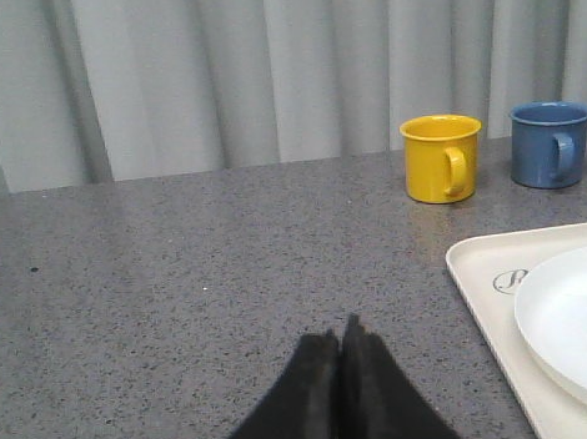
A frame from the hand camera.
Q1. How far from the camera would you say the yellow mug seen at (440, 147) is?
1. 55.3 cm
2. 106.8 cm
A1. 1.

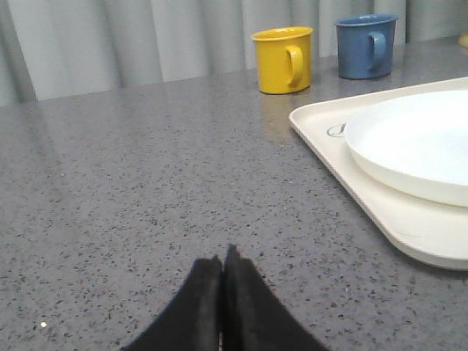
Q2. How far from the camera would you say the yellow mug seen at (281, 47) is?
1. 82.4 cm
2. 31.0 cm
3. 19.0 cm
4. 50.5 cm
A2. 4.

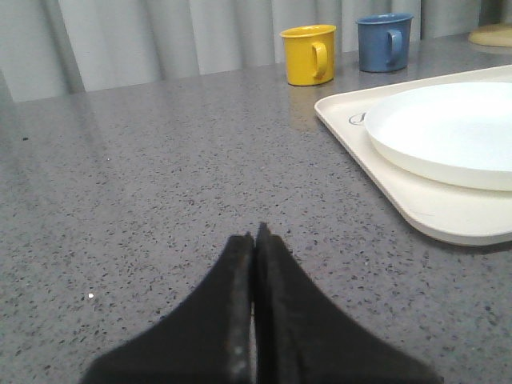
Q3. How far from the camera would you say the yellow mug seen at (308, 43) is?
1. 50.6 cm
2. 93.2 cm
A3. 1.

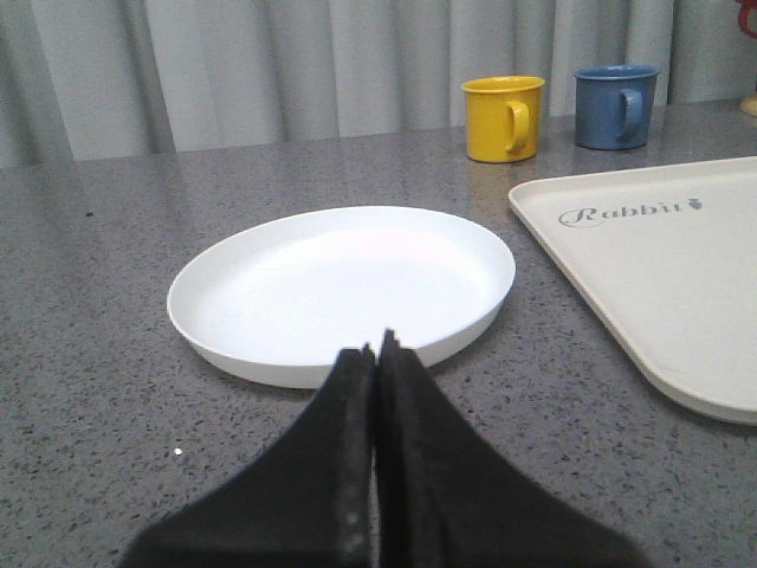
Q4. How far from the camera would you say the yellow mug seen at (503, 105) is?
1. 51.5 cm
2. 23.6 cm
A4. 1.

